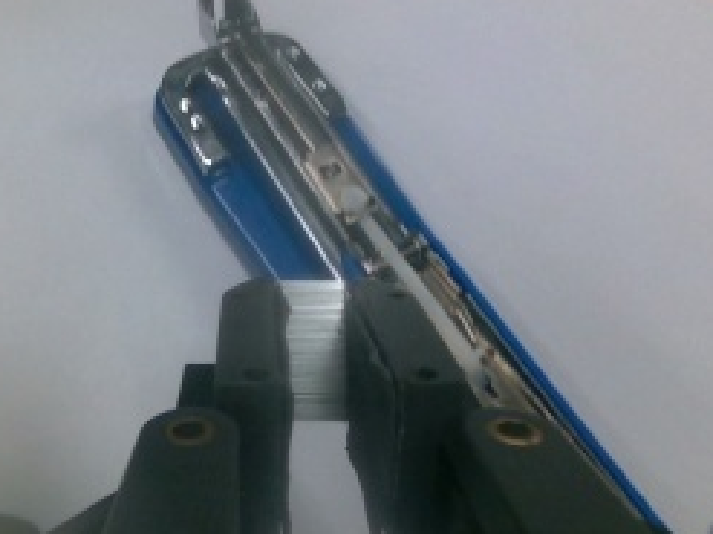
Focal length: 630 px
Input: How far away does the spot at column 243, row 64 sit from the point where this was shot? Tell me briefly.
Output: About 19.1 centimeters from the camera.
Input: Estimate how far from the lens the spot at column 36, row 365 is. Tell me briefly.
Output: Looks like 16.8 centimeters.
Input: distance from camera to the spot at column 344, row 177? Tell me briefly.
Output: The spot at column 344, row 177 sits about 17.5 centimeters away.
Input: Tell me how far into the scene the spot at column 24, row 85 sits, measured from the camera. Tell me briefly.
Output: I'd estimate 21.9 centimeters.
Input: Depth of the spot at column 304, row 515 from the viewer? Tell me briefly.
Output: Maybe 15.9 centimeters.
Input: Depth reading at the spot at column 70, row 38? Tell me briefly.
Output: Depth: 23.2 centimeters.
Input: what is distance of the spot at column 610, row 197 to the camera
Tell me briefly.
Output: Its depth is about 22.2 centimeters.
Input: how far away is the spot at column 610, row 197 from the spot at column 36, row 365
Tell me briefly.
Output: Looks like 18.9 centimeters.
